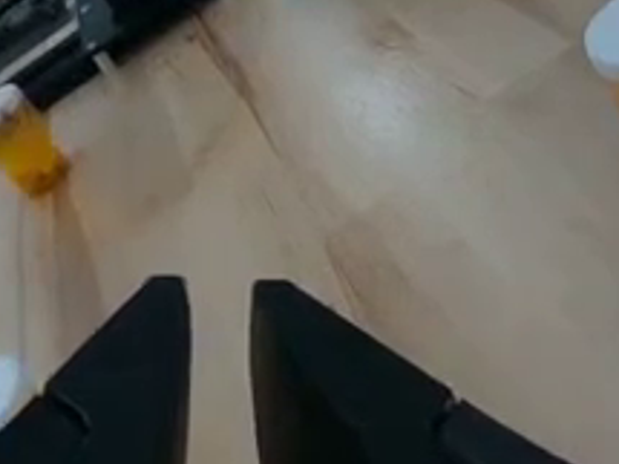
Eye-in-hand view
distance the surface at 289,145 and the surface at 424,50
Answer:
approx 8.3 centimetres
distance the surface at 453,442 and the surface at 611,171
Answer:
approx 29.3 centimetres
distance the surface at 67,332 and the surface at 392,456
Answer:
approx 40.8 centimetres
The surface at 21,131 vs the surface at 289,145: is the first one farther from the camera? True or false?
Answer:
true
